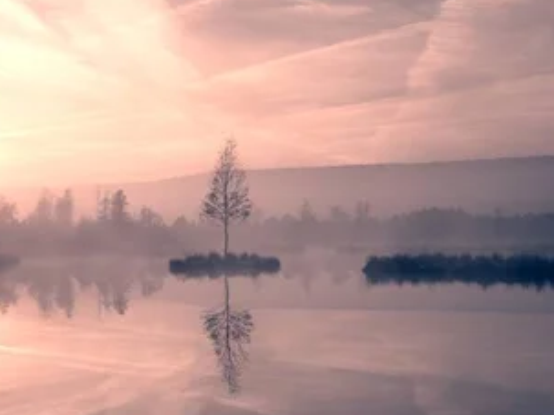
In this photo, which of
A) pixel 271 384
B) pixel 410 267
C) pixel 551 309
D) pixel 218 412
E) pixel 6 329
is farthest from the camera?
pixel 410 267

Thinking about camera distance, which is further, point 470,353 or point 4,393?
point 470,353

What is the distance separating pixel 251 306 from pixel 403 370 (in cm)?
2127

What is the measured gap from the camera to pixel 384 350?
2848 cm

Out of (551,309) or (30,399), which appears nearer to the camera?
(30,399)

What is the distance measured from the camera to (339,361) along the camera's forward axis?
2630 cm

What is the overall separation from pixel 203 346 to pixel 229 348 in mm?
1086

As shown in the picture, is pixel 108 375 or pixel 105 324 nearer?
pixel 108 375

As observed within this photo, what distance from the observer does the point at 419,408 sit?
64.0ft

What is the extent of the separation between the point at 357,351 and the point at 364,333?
506 cm

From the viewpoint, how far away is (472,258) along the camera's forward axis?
239ft

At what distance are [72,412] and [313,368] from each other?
878cm

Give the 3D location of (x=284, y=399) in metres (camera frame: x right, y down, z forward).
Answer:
(0.18, 5.13, 20.35)

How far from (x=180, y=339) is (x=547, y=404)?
15725 millimetres

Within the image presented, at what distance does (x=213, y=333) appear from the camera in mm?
33005

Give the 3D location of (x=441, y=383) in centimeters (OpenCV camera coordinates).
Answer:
(478, 516, 2270)

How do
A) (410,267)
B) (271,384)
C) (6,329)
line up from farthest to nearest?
(410,267) > (6,329) > (271,384)

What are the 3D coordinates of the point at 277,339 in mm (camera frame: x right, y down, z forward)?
(-25, 5472, 31612)

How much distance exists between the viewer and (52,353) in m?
28.0

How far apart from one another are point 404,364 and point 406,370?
952 mm

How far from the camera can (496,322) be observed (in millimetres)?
36919

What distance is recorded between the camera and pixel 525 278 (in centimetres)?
6313

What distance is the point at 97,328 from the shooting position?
115ft
